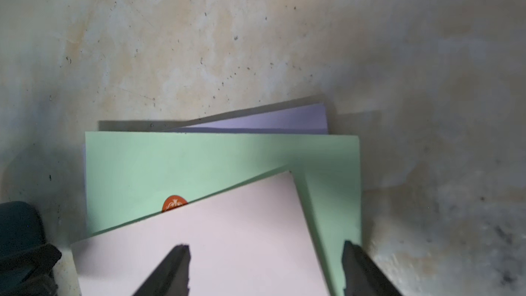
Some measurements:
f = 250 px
Laterally, the green envelope lies away from the gripper tips by 8 cm to the left.
